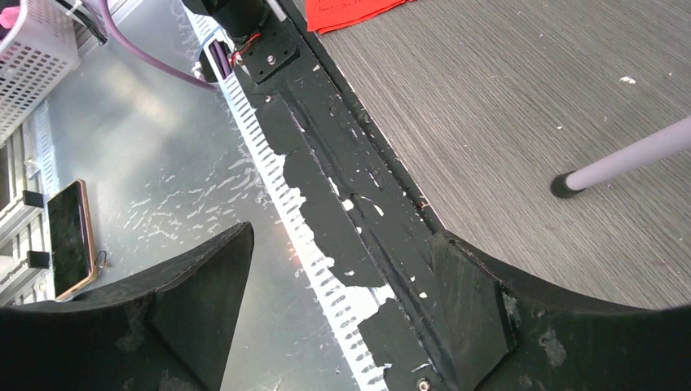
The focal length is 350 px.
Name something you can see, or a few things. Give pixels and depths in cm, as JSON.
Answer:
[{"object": "phone", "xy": [69, 236], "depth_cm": 50.5}]

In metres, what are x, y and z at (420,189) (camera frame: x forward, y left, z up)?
(0.334, -0.070, 0.007)

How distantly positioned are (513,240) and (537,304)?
24.1 centimetres

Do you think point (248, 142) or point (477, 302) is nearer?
point (477, 302)

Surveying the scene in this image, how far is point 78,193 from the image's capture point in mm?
521

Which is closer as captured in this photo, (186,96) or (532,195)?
(532,195)

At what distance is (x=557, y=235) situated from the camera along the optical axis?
28.0cm

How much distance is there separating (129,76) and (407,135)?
0.491 m

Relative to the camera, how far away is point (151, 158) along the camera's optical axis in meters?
0.498

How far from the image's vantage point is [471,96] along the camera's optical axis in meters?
0.337

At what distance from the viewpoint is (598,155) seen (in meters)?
0.283

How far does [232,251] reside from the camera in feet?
0.414

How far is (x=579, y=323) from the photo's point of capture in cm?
5.6

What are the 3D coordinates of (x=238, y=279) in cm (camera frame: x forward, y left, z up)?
(13.3, 4.1, -3.1)

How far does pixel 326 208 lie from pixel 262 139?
0.129 meters

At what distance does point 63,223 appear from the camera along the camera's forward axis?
51.9 cm

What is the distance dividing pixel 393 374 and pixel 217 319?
233 mm

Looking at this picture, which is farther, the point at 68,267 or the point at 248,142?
the point at 68,267
